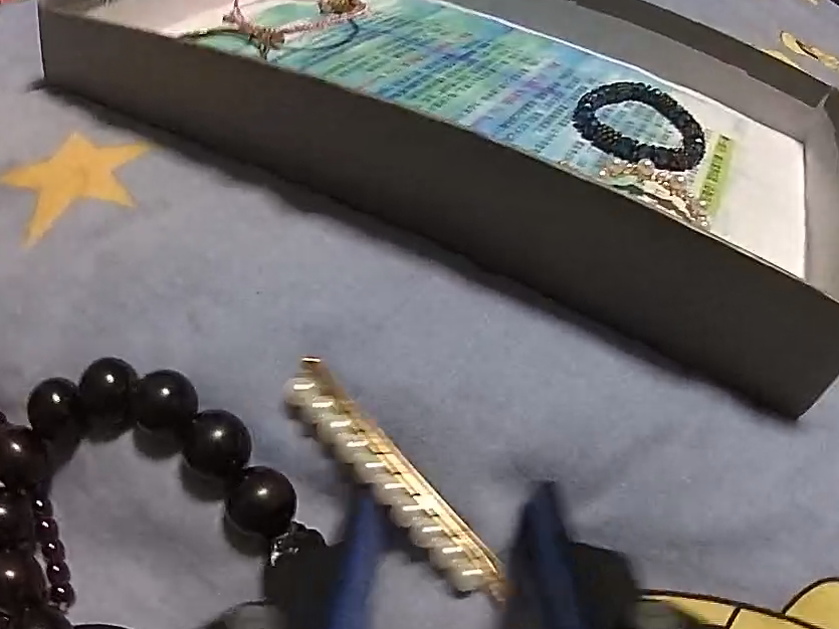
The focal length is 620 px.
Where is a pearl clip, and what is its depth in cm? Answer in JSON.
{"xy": [393, 480], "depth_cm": 11.6}
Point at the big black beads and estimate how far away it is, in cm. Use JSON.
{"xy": [137, 440], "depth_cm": 12.2}
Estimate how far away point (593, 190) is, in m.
0.124
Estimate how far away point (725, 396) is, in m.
0.132
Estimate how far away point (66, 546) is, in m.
0.115
